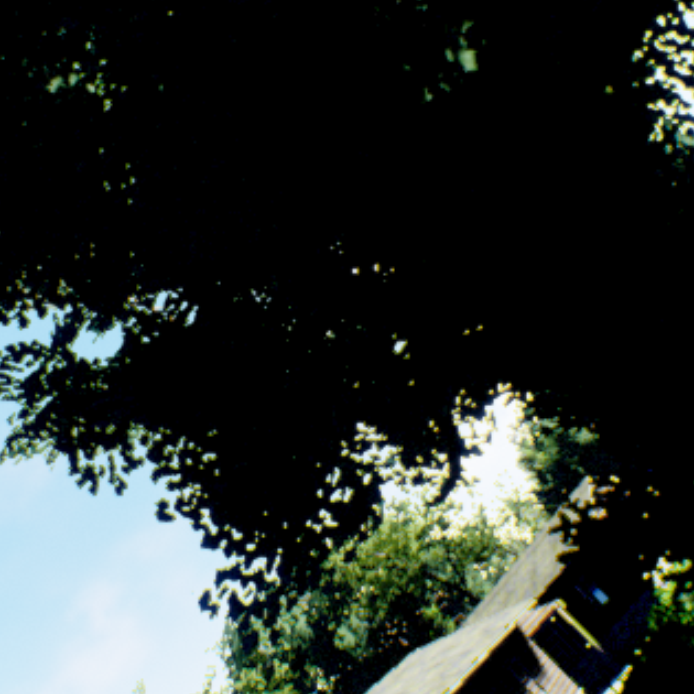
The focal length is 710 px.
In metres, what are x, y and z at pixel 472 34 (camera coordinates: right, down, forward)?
(2.72, -7.05, 15.32)

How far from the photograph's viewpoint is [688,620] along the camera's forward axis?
56.6 ft

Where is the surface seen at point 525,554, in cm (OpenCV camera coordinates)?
(1050, 1220, 4629)

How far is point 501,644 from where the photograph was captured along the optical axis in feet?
103

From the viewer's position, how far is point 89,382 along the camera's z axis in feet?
66.2

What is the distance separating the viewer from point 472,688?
28.2m

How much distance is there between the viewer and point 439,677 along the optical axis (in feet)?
90.2

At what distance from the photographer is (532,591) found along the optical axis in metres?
41.3

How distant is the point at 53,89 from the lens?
13.6 m

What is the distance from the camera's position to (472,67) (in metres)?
11.8

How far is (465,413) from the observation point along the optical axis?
770 inches
